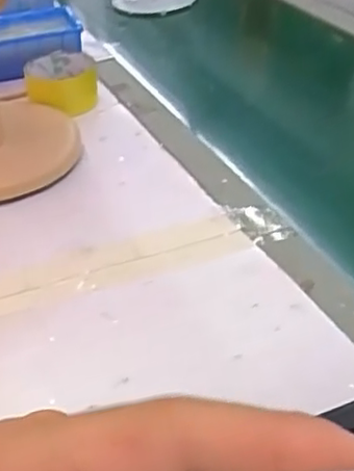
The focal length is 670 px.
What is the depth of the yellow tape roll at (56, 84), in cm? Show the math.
Edge pixels: (24, 84), (97, 84)
Actual size ≈ 8.6 cm
Size in pixels = 97 − 24 = 73 px
Depth = focal length × actual size / size in pixels = 670 × 8.6 / 73 = 78.9 cm
